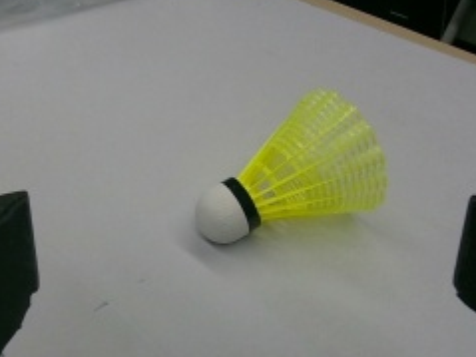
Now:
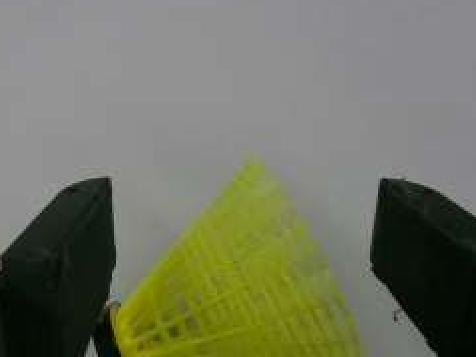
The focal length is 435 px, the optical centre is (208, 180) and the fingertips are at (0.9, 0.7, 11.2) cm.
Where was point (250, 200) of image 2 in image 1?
[325, 110]
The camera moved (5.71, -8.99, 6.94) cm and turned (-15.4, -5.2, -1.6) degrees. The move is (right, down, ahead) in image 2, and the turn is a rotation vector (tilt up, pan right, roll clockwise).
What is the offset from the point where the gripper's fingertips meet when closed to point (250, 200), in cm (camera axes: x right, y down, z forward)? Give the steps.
Same point in image 1: (325, 110)
Lens distortion: small
With the camera's turn undone = (325, 110) rotated by (15.4, 5.2, 1.6) degrees = (385, -19)
Disparity in y = -19 − 200 = -219 px
Pixels from centre = -19 − 180 = -199 px
Depth = (focal length × move down − pixels from centre × move ahead) / disparity = (435 × (-8.99) − (-199) × 6.94) / (-219) = (-3910.65 − (-1381.06)) / (-219) = -2529.59 / (-219) = 11.6 cm
Right of the camera = (x − centre x) × depth / focal length = (250 − 208) × 11.6 / 435 = 1.1 cm
Down from the camera = (y − centre y) × depth / focal length = (200 − 180) × 11.6 / 435 = 0.5 cm
Offset = (right, down, depth) − fingertips = (1.1, 0.5, 11.6) − (0.9, 0.7, 11.2) = (0.2, -0.2, 0.4) cm
Would closing now pinch that exact spot? yes
